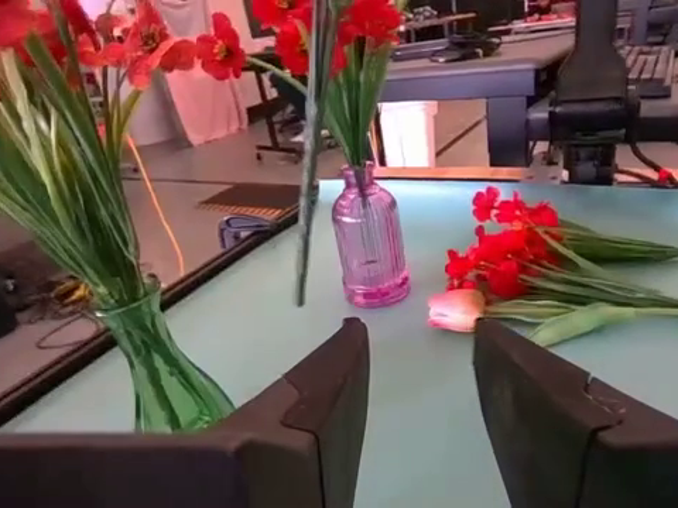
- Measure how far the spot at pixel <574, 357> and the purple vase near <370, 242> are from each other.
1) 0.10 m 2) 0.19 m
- 2)
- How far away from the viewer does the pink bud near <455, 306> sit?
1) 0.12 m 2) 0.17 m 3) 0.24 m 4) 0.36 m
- 4)
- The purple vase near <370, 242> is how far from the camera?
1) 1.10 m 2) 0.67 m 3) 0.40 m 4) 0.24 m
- 3)
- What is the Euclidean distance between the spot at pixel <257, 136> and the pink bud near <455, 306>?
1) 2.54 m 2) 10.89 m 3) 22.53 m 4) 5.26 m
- 4)
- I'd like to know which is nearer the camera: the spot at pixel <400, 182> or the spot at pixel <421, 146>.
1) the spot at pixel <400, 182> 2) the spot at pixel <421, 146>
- 1)
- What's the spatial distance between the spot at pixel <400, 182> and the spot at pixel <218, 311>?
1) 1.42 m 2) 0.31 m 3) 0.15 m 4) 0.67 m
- 2)
